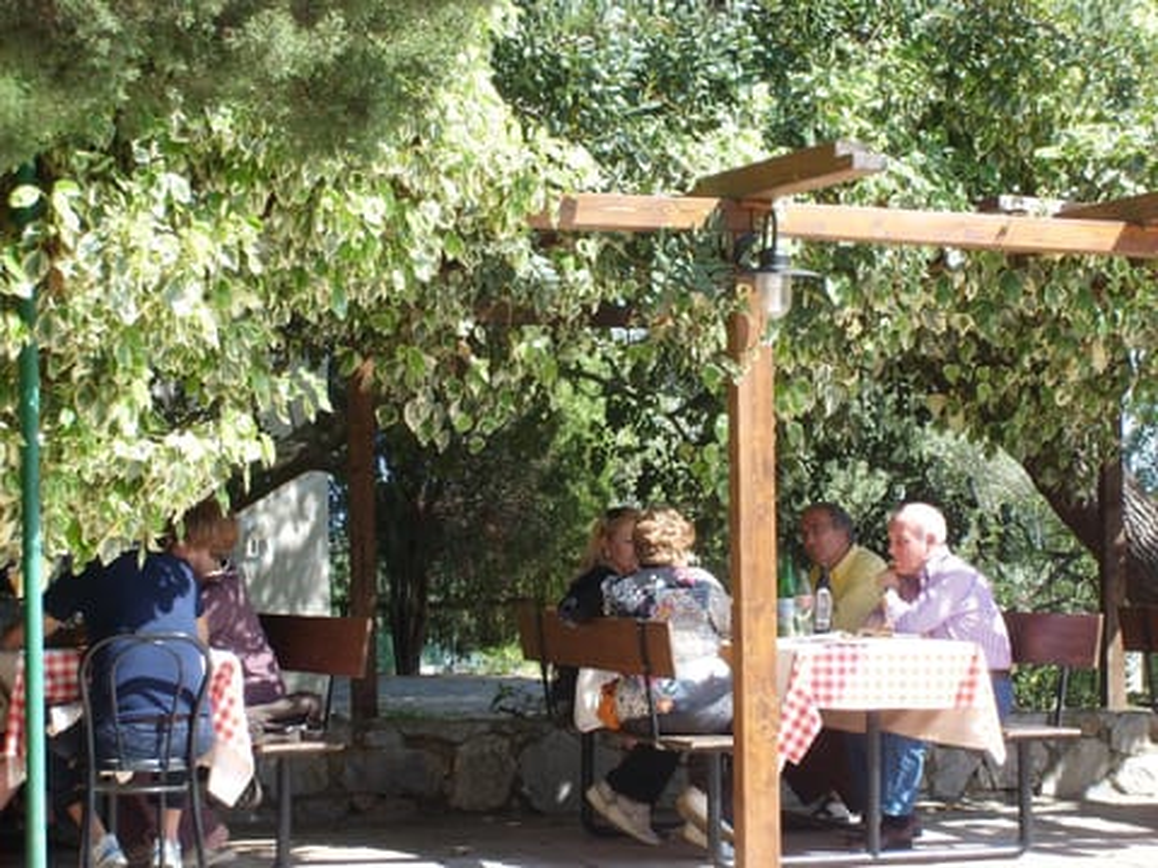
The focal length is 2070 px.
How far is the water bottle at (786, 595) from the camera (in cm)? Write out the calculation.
Endpoints: (787, 555), (786, 636)
Real span ≈ 31.4 cm
Span in pixels = √((787 - 786)² + (636 - 555)²) = 81 px
Depth = focal length × real span / span in pixels = 2070 × 31.4 / 81 = 802.4 cm
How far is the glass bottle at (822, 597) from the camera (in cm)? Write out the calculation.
Endpoints: (824, 568), (821, 633)
Real span ≈ 24.8 cm
Span in pixels = √((824 - 821)² + (633 - 568)²) = 65 px
Depth = focal length × real span / span in pixels = 2070 × 24.8 / 65 = 789.8 cm
